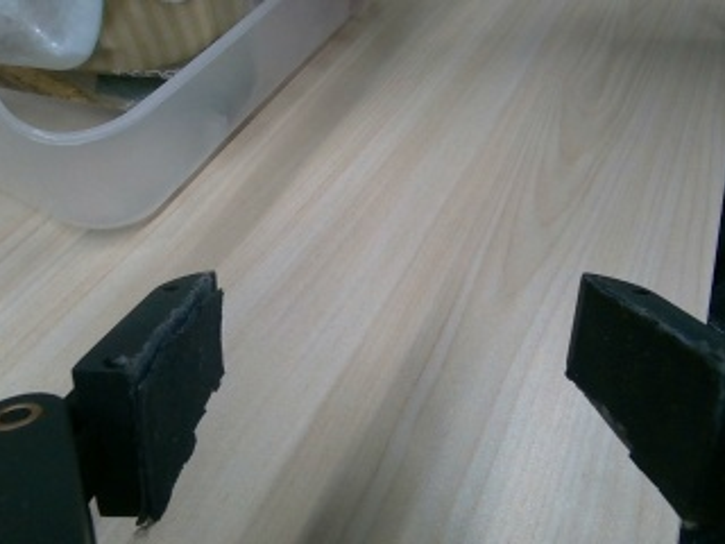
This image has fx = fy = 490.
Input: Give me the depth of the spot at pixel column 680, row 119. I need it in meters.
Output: 0.250
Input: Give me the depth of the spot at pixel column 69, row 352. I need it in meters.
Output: 0.145
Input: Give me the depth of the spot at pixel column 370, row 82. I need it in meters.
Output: 0.234
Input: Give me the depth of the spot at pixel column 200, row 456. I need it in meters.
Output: 0.135
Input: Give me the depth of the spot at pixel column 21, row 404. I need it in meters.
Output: 0.063
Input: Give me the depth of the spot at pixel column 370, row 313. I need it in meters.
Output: 0.167
